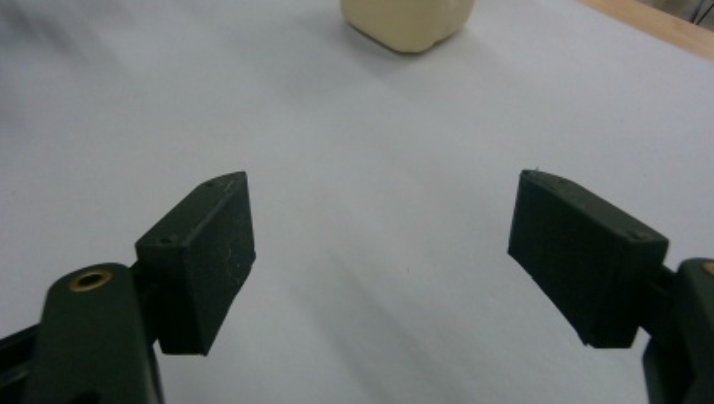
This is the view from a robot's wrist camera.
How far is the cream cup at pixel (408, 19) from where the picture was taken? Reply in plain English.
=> The cream cup at pixel (408, 19) is at a depth of 241 millimeters.
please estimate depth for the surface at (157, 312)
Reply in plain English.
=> Seen from the camera, the surface at (157, 312) lies at a depth of 72 millimeters.
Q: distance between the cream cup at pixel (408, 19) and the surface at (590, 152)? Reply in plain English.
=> The cream cup at pixel (408, 19) and the surface at (590, 152) sit about 143 millimeters from each other.
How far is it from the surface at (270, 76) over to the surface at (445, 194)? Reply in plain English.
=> Going straight from the surface at (270, 76) to the surface at (445, 194) covers 144 millimeters.
